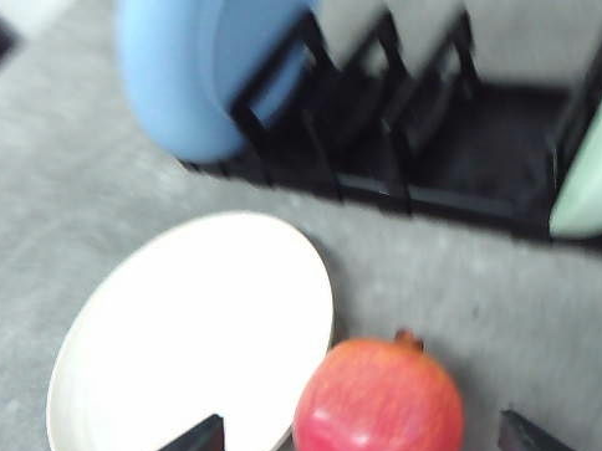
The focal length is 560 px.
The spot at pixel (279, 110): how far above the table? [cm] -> 3.0 cm
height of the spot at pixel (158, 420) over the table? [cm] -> 0.0 cm
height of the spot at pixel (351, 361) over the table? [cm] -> 7.0 cm
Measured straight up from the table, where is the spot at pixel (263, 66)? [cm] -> 7.1 cm
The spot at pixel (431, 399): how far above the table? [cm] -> 5.8 cm
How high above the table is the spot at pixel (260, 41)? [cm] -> 8.5 cm
